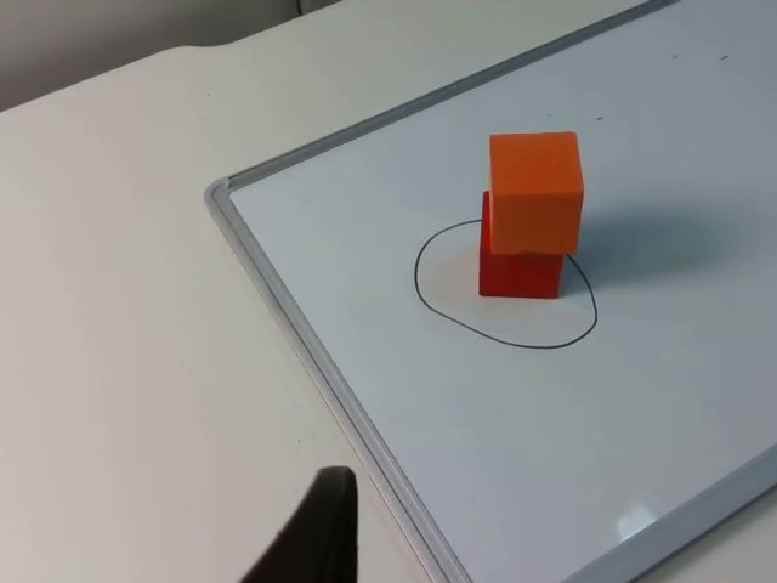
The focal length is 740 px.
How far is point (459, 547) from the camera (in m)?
0.391
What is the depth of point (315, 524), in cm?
9.2
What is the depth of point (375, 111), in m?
0.639
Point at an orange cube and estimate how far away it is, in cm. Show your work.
Pixel: (536, 167)
Edges: (537, 134), (537, 253)
Apparent span = 253 - 134 = 119 px
Real span ≈ 6.9 cm
Depth = focal length * real span / apparent span = 740 * 6.9 / 119 = 42.9 cm
